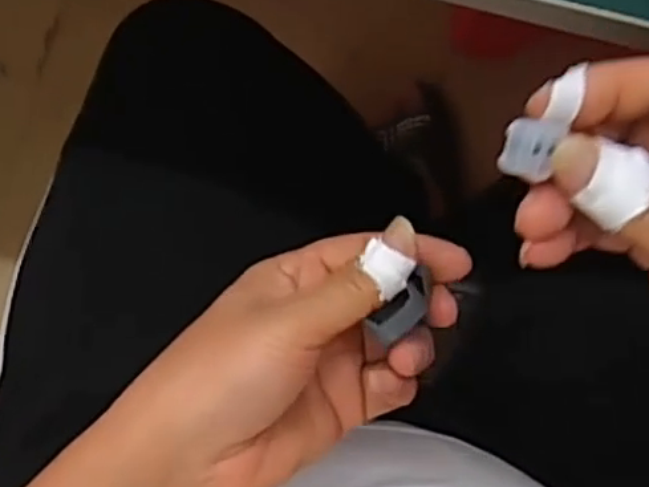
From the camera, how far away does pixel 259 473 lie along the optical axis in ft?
0.949

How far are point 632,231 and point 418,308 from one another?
0.092 m

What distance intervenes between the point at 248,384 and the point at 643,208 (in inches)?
5.53

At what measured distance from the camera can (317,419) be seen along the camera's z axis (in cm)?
31.4

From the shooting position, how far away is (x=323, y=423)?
1.032ft

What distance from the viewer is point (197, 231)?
645mm

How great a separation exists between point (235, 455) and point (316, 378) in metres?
0.050

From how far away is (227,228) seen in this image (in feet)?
2.173

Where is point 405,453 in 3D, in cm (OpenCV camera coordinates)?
(3.9, 9.9, 39.0)

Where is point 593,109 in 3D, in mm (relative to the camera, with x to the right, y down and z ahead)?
(78, -39, 222)

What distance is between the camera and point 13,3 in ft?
3.173

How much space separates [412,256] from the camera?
0.937 ft

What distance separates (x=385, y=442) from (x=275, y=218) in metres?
0.329

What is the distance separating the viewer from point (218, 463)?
28.1cm

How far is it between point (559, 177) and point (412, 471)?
0.203 m

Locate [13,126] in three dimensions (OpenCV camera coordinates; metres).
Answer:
(-0.399, -0.151, 0.983)

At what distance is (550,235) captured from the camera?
23.5cm

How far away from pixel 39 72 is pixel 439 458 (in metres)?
0.786
